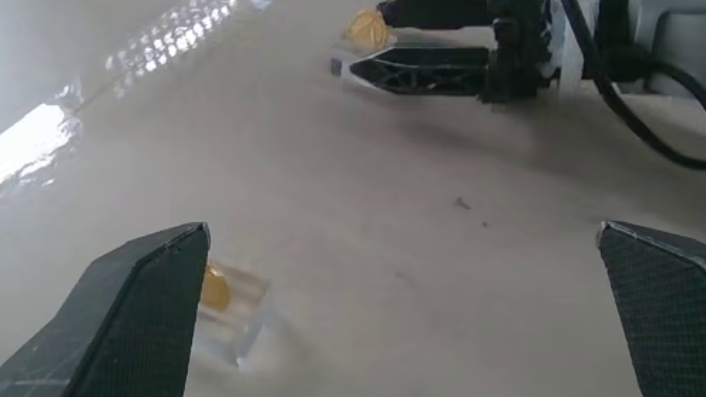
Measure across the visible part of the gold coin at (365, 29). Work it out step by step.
True span ~ 2.4 cm
Edges: (348, 29), (387, 29)
Apparent span = 387 - 348 = 39 px
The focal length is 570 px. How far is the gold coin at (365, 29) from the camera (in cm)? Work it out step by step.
Depth = focal length * true span / apparent span = 570 * 2.4 / 39 = 35.1 cm
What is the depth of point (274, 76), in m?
0.304
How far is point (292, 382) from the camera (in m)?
0.186
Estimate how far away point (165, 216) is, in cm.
23.1
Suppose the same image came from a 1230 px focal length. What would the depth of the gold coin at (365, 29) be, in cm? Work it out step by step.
Depth = focal length * true span / apparent span = 1230 * 2.4 / 39 = 75.7 cm
